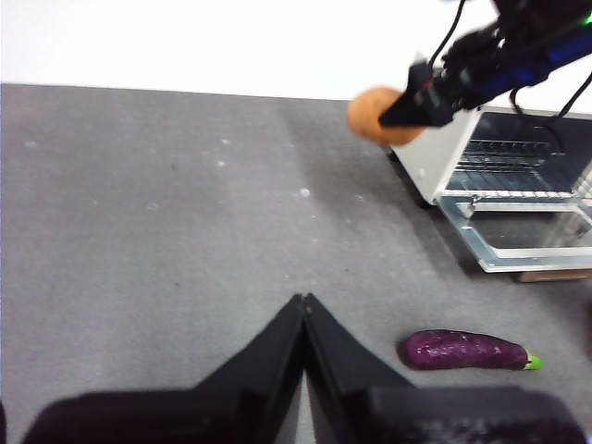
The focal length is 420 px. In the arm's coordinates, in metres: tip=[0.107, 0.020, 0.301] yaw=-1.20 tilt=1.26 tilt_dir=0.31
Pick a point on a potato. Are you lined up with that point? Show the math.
Potato: at (379, 113)
Where the gripper would land if it went straight down: below the picture
Error right in the picture ≈ 0.106 m
Error up in the picture ≈ 0.377 m
Picture right, in the arm's axes = (cos(yaw), sin(yaw)) = (cos(-1.20), sin(-1.20)) = (0.362, -0.932)
Picture up, in the arm's axes = (-sin(yaw), cos(yaw)) = (0.932, 0.362)
Move = error right × picture right + error up × picture up = 0.106 × (0.362, -0.932) + 0.377 × (0.932, 0.362) = (0.390, 0.038) m
Target = tip + move = (0.107, 0.020) + (0.390, 0.038) = (0.497, 0.058) m
Length of the move = √(0.390² + 0.038²) = 0.392 m
Lined up (within 0.02 m)? 0.392 ≥ 0.02, so no
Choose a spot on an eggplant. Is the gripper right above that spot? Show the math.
Eggplant: at (462, 350)
Where the gripper would land if it went straight down: below the picture
Error right in the picture ≈ 0.222 m
Error up in the picture ≈ 0.190 m
Picture right, in the arm's axes = (cos(yaw), sin(yaw)) = (cos(-1.20), sin(-1.20)) = (0.362, -0.932)
Picture up, in the arm's axes = (-sin(yaw), cos(yaw)) = (0.932, 0.362)
Move = error right × picture right + error up × picture up = 0.222 × (0.362, -0.932) + 0.190 × (0.932, 0.362) = (0.257, -0.138) m
Target = tip + move = (0.107, 0.020) + (0.257, -0.138) = (0.364, -0.118) m
Length of the move = √(0.257² + (-0.138)²) = 0.292 m
Lined up (within 0.02 m)? 0.292 ≥ 0.02, so no
